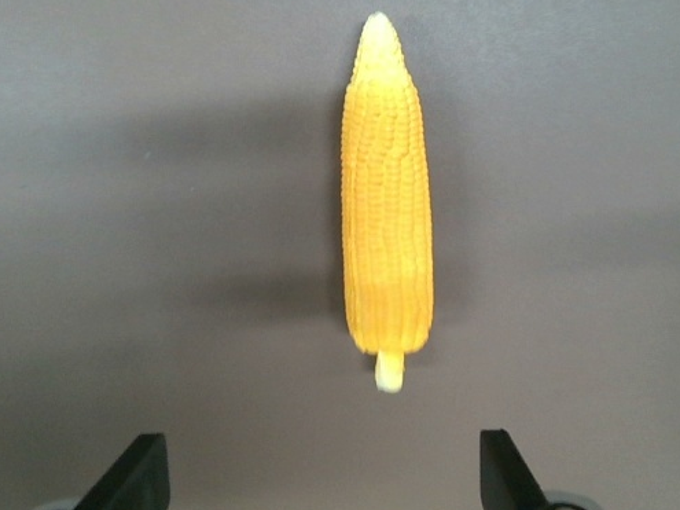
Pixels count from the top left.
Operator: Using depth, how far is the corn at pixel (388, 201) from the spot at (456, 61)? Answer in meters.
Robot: approx. 0.087 meters
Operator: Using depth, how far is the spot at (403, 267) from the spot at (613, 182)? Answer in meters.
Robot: approx. 0.133 meters
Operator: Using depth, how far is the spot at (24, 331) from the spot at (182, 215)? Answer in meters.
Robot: approx. 0.138 meters
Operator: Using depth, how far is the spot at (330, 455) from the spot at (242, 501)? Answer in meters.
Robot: approx. 0.076 meters
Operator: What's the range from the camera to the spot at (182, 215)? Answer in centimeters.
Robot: approx. 31.8 centimeters
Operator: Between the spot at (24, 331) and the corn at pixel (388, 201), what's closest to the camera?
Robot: the corn at pixel (388, 201)
